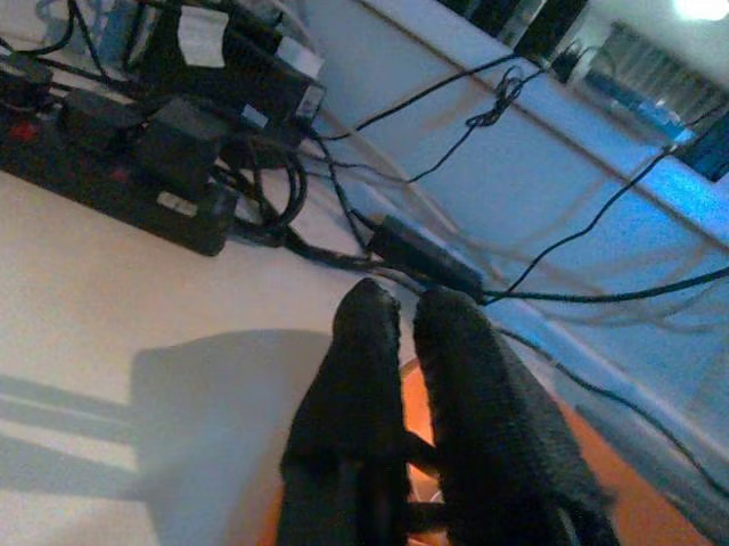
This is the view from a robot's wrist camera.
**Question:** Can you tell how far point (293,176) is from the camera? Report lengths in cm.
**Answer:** roughly 39.0cm

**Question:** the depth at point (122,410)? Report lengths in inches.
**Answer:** roughly 7.9in

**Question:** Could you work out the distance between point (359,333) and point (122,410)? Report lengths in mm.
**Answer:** roughly 170mm

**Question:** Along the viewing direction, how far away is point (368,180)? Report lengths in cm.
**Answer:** roughly 54.1cm

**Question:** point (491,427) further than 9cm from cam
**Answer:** no

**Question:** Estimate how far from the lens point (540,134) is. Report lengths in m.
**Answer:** roughly 0.466m

